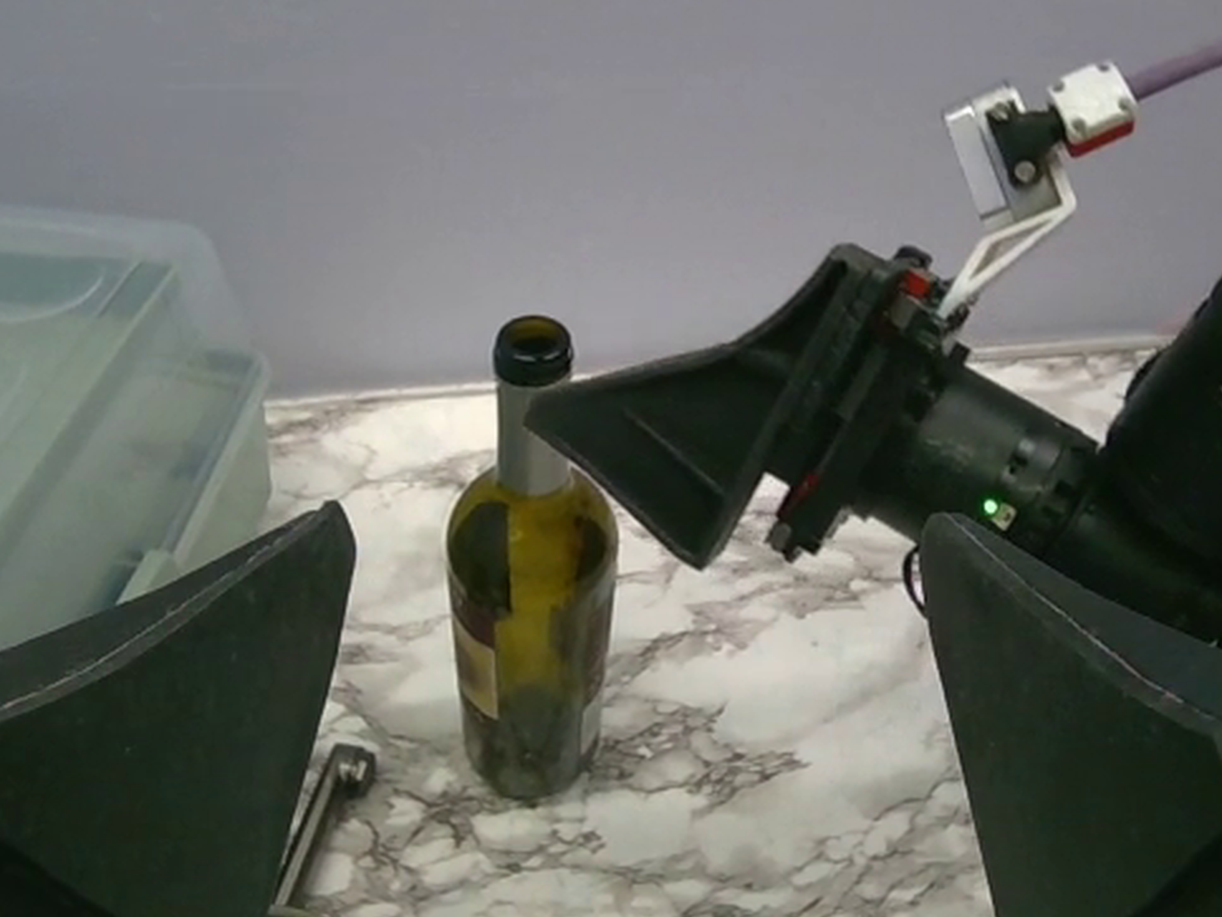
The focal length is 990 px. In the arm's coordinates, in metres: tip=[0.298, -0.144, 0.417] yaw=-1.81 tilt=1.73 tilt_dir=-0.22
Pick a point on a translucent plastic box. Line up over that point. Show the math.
Translucent plastic box: pixel (69, 380)
Going straight down, the gripper lands: below the picture
Gap right in the picture ~ -0.243 m
Gap up in the picture ~ 0.238 m
Picture right, in the arm's axes = (cos(yaw), sin(yaw)) = (cos(-1.81), sin(-1.81)) = (-0.237, -0.972)
Picture up, in the arm's axes = (-sin(yaw), cos(yaw)) = (0.972, -0.237)
Move = gap right * picture right + gap up * picture up = -0.243 * (-0.237, -0.972) + 0.238 * (0.972, -0.237) = (0.289, 0.180) m
New position = tip + move = (0.298, -0.144) + (0.289, 0.180) = (0.587, 0.036) m
Length of the move = sqrt(0.289**2 + 0.180**2) = 0.340 m
Already lined up (within 0.02 m)? 0.340 >= 0.02, so no
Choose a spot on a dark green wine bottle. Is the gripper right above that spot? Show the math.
Dark green wine bottle: pixel (533, 524)
Going straight down, the gripper lands: below the picture
Gap right in the picture ~ -0.031 m
Gap up in the picture ~ 0.172 m
Picture right, in the arm's axes = (cos(yaw), sin(yaw)) = (cos(-1.81), sin(-1.81)) = (-0.237, -0.972)
Picture up, in the arm's axes = (-sin(yaw), cos(yaw)) = (0.972, -0.237)
Move = gap right * picture right + gap up * picture up = -0.031 * (-0.237, -0.972) + 0.172 * (0.972, -0.237) = (0.175, -0.011) m
New position = tip + move = (0.298, -0.144) + (0.175, -0.011) = (0.473, -0.155) m
Length of the move = sqrt(0.175**2 + (-0.011)**2) = 0.175 m
Lined up (within 0.02 m)? 0.175 >= 0.02, so no
